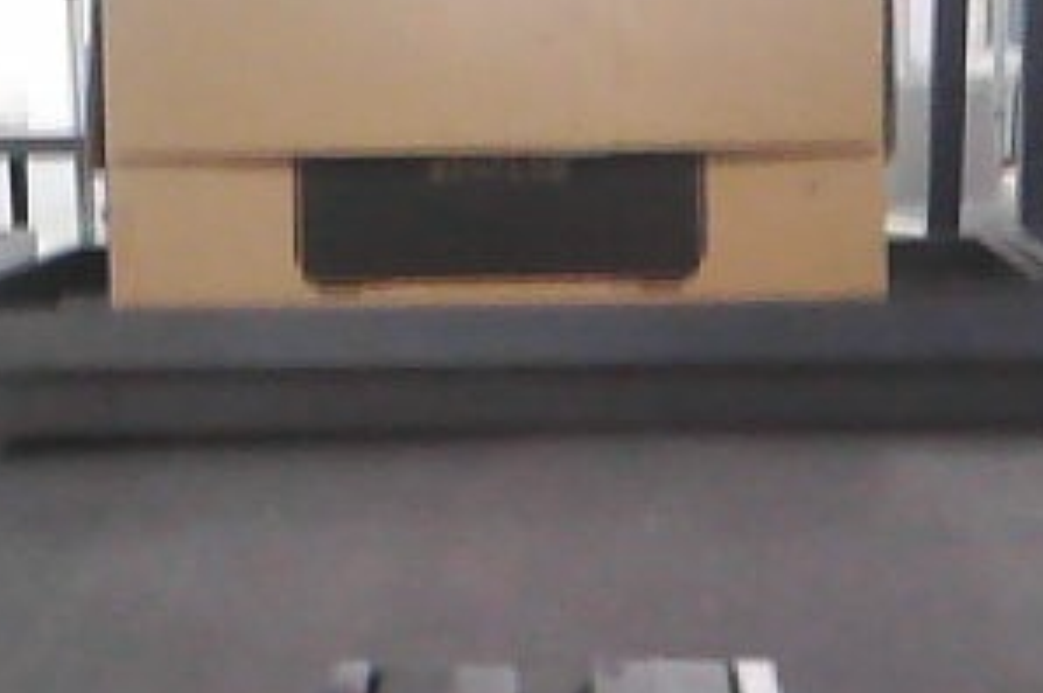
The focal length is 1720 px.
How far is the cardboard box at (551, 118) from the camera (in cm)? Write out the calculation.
Actual size ≈ 43.2 cm
Edge pixels: (111, 125), (884, 113)
Size in pixels = √((884 - 111)² + (125 - 113)²) = 773 px
Distance from the camera = focal length · actual size / size in pixels = 1720 · 43.2 / 773 = 96.1 cm
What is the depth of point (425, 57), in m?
0.964
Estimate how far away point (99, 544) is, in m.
0.810
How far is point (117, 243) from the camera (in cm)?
103.0
